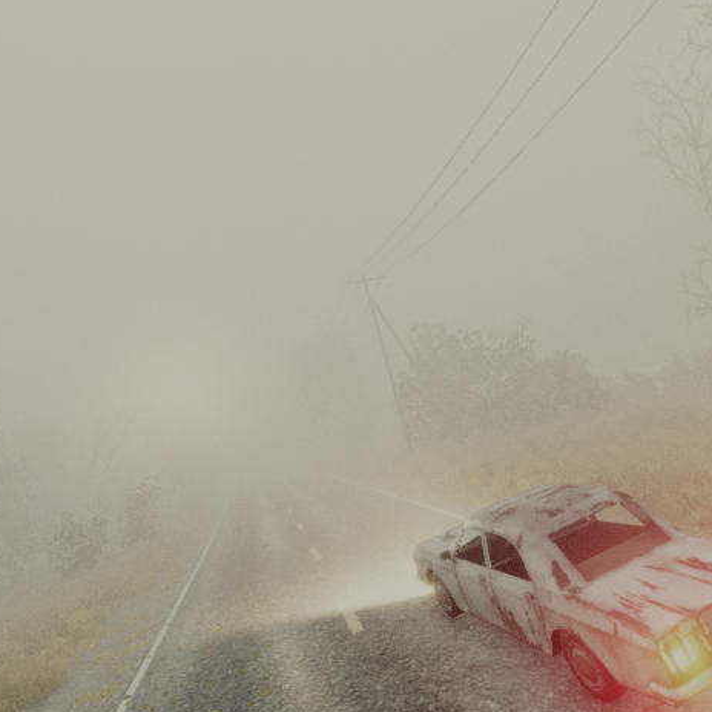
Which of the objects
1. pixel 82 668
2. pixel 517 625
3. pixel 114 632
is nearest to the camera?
pixel 517 625

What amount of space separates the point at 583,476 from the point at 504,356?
50.7ft

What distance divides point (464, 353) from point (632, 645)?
24823 mm

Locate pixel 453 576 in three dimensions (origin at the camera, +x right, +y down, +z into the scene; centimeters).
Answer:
(119, 275, 658)

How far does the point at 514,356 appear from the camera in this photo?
87.1ft

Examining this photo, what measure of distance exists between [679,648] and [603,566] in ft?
3.71

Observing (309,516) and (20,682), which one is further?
(309,516)

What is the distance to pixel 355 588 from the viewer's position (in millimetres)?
9446

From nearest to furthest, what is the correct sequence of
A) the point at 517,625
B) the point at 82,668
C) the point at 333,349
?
the point at 517,625 < the point at 82,668 < the point at 333,349

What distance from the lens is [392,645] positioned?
6799mm

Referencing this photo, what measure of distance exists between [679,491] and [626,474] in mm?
1432

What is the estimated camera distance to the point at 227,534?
21.6 meters

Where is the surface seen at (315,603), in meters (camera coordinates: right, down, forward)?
(-0.78, 4.44, 9.27)

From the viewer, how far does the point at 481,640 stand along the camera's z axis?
6.29 metres

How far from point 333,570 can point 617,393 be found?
20498 millimetres

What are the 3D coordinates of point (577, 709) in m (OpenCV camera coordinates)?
(1.87, 3.01, 4.66)

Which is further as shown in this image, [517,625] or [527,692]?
[517,625]

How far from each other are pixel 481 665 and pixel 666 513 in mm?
5046

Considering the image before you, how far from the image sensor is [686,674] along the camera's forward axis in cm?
380

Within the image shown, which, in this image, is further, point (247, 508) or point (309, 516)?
point (247, 508)

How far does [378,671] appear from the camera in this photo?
6232 mm
